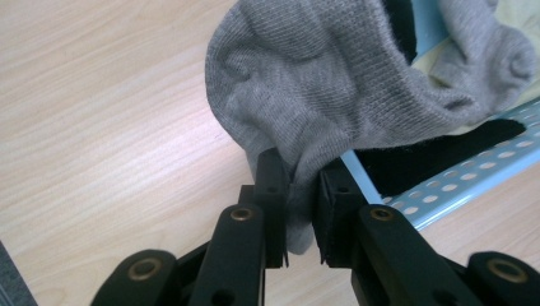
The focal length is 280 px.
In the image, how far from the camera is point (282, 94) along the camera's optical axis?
0.306 feet

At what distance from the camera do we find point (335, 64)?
82mm

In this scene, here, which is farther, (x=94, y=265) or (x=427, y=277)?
(x=94, y=265)

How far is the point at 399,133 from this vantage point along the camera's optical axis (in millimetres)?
81

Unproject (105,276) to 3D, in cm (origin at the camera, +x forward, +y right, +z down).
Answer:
(22.6, -13.5, 10.2)

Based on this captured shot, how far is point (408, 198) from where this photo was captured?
189 mm

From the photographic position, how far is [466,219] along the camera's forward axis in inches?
10.09

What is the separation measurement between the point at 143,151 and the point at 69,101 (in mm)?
72

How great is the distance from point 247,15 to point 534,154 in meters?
0.19

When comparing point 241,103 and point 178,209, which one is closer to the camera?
point 241,103

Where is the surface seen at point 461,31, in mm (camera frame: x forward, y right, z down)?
(207, 146, -92)

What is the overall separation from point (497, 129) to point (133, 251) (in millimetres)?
299

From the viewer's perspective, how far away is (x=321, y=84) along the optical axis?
8.6cm

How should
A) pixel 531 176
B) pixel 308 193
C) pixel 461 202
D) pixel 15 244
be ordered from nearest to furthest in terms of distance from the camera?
1. pixel 308 193
2. pixel 461 202
3. pixel 15 244
4. pixel 531 176

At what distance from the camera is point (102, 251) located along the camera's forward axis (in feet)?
0.74

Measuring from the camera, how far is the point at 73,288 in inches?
8.82

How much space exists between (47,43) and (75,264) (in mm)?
181

